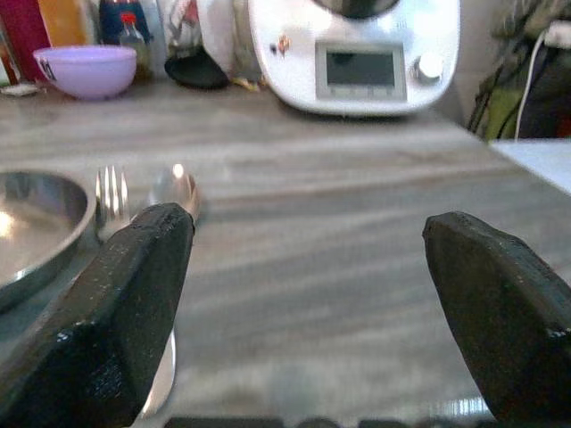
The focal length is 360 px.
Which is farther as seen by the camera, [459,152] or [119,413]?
[459,152]

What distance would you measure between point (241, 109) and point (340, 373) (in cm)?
44.7

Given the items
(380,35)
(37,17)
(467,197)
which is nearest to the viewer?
(467,197)

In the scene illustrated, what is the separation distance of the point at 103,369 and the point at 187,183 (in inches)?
9.33

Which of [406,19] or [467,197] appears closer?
[467,197]

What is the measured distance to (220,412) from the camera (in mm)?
157

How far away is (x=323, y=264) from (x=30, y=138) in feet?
1.280

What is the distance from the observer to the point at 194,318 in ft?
0.656

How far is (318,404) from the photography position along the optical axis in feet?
0.529

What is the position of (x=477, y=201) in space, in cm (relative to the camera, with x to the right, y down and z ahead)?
(17.0, -0.9, 32.1)

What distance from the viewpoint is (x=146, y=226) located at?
0.267 feet

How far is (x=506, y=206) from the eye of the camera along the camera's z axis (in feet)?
1.026

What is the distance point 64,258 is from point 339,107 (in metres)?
0.373

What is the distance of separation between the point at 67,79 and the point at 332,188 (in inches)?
17.43

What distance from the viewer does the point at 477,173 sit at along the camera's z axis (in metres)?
0.371

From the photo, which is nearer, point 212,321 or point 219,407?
point 219,407

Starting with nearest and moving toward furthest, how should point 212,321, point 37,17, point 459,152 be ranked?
point 212,321 < point 459,152 < point 37,17

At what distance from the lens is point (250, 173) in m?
0.355

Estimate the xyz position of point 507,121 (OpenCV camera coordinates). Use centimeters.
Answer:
(42.6, -17.2, 69.6)

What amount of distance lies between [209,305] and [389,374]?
10.2 cm

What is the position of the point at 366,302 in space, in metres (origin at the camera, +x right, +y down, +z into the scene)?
(0.047, 0.053, 0.213)

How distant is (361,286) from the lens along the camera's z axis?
0.224 metres

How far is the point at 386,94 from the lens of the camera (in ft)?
1.583
